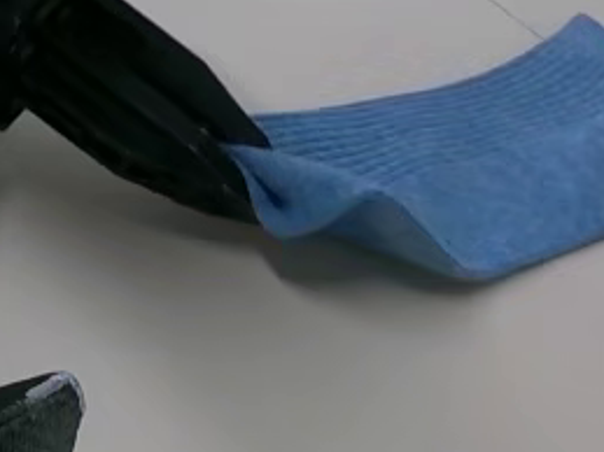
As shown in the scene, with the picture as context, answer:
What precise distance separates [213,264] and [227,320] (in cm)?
1.8

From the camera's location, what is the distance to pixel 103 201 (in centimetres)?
23.4

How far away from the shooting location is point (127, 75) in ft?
0.738

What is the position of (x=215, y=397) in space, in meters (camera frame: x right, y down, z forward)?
(-0.019, 0.037, 0.196)

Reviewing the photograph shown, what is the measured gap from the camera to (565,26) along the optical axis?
0.309 meters

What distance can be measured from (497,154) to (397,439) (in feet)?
0.329

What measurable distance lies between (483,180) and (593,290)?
0.043 m

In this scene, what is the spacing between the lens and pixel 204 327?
20.8cm

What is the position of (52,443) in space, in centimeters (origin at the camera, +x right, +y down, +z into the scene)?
(-2.6, 2.3, 9.3)

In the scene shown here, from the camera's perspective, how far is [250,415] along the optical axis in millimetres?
194

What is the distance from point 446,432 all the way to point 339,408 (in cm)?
2.4

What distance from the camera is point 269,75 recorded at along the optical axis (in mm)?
278

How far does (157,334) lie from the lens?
8.13 inches

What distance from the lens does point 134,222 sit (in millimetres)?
230

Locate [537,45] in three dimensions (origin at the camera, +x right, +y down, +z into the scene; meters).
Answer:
(0.077, -0.059, 0.301)

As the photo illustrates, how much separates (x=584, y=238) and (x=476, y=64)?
79 millimetres

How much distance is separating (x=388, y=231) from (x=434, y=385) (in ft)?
0.134

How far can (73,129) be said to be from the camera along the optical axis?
22.9 centimetres
